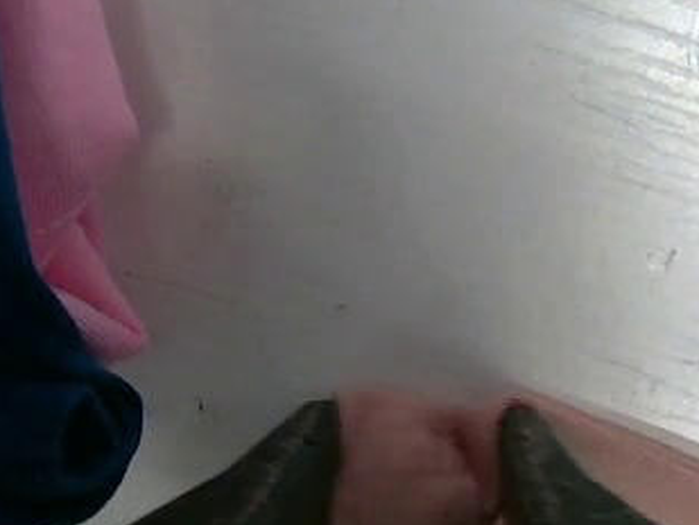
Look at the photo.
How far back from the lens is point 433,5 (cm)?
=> 13.5
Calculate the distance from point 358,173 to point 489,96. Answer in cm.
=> 2.4
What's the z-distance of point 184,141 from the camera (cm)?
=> 14.7
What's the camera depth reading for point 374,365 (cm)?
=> 15.0
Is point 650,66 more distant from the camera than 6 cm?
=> yes
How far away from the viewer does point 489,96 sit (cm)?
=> 13.7
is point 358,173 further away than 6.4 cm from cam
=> yes
